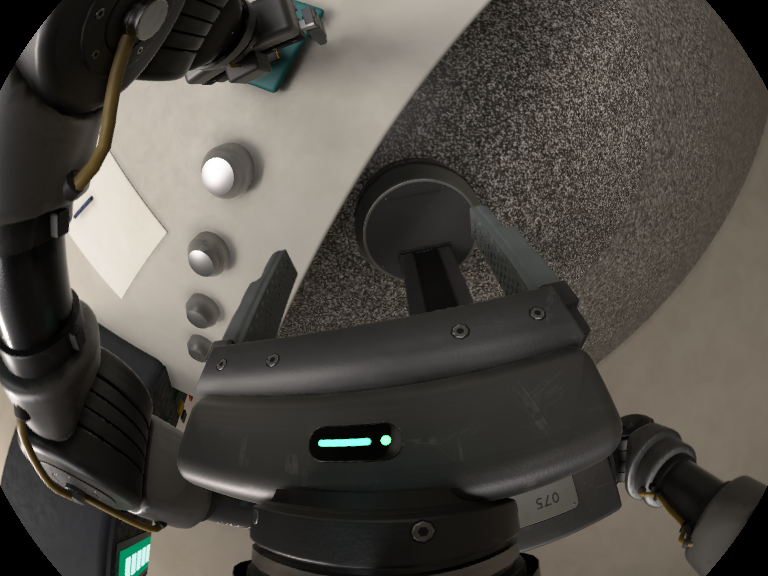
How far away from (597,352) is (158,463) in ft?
11.263

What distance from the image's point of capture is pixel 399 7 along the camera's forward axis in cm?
20.1

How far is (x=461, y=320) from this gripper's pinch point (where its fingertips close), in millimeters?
98

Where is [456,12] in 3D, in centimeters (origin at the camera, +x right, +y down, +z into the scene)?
(9.9, -37.7, 20.1)

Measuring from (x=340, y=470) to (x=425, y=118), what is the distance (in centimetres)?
118.3

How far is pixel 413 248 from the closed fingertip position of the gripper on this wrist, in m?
0.929

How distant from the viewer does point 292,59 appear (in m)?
0.233

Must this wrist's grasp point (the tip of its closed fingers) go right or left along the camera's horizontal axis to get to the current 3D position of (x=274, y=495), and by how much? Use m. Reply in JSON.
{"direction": "left", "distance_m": 0.018}

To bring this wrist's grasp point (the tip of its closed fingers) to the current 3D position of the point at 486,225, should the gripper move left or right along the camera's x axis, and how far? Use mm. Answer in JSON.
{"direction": "right", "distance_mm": 54}

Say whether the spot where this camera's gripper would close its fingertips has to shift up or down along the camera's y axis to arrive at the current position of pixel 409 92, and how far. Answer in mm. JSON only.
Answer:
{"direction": "up", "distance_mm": 242}

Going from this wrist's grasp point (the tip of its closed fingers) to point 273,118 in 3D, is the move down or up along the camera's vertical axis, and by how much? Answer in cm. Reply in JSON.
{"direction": "up", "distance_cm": 21.9}

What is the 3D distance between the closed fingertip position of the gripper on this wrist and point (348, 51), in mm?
308

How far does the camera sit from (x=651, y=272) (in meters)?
1.497

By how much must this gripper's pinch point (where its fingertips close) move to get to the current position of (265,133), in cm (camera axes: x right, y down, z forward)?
(-17.3, -20.2, 16.2)

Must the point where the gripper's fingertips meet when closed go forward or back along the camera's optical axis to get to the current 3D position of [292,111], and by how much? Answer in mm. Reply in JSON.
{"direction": "forward", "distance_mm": 146}

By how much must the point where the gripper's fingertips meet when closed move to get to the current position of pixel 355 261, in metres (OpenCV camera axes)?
(-0.150, -0.116, 1.247)

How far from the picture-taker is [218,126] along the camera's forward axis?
0.958 feet

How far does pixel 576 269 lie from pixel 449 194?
1.247m

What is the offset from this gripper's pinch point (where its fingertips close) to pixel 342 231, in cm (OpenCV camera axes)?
(-20.5, -25.7, 112.8)

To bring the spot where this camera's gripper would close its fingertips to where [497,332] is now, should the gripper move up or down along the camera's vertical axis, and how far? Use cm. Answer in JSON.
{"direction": "down", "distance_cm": 3.8}
